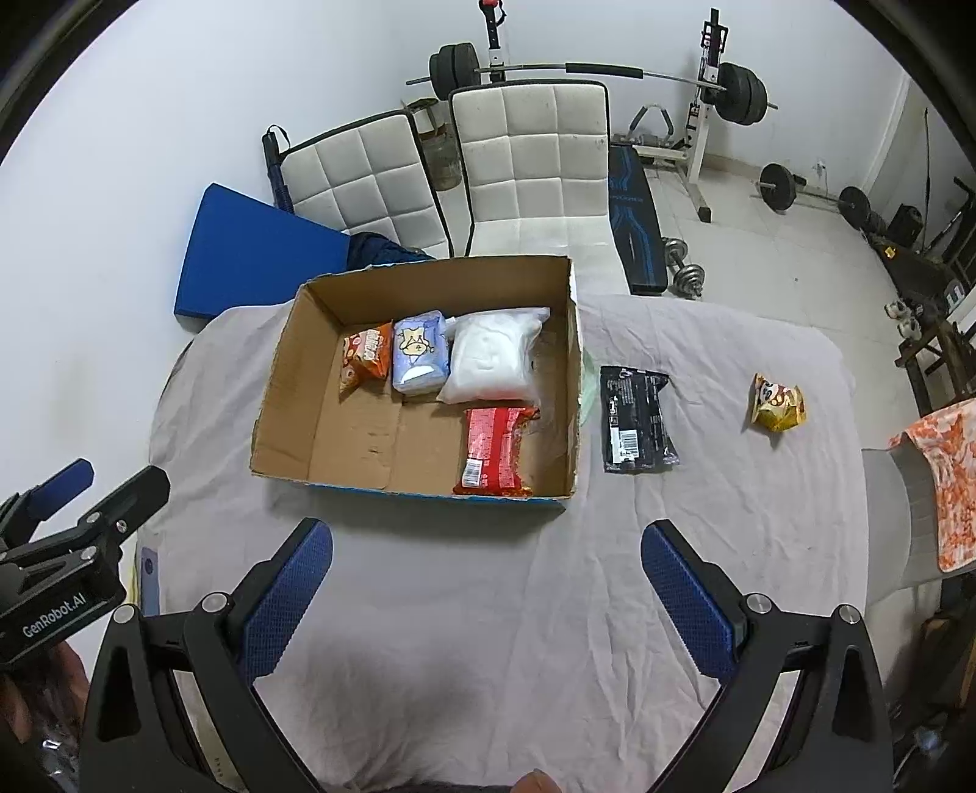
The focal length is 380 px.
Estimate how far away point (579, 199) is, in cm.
92.5
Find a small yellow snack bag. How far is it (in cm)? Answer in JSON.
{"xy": [778, 401], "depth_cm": 35.0}
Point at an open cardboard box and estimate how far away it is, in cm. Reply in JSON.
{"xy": [286, 391], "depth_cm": 41.8}
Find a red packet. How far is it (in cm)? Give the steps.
Pixel: (493, 452)
Edges: (492, 495), (498, 407)
Size in the image = √((498 − 492)² + (495 − 407)²) = 88 px
True size ≈ 9.5 cm
Distance from the camera = focal length × true size / size in the image = 380 × 9.5 / 88 = 41.0 cm
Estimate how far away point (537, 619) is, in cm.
35.2
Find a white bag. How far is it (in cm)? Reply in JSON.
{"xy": [491, 360], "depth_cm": 40.3}
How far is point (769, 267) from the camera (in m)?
1.319
